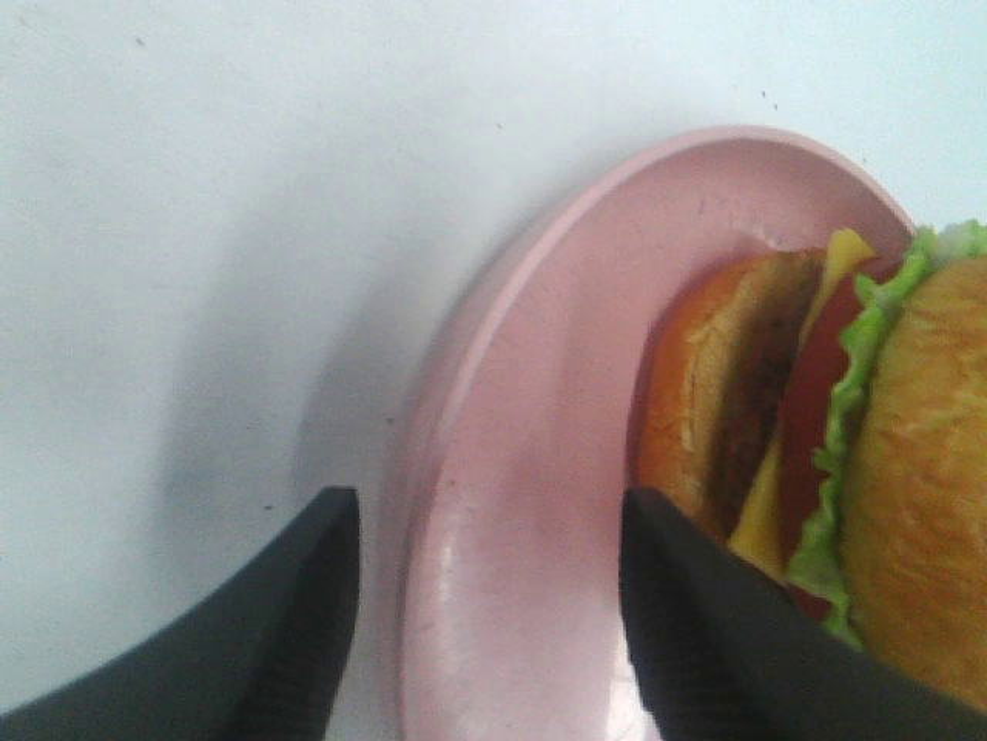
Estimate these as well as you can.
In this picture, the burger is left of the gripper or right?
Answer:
right
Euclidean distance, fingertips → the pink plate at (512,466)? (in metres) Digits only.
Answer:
0.058
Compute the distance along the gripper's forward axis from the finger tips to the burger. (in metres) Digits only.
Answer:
0.035
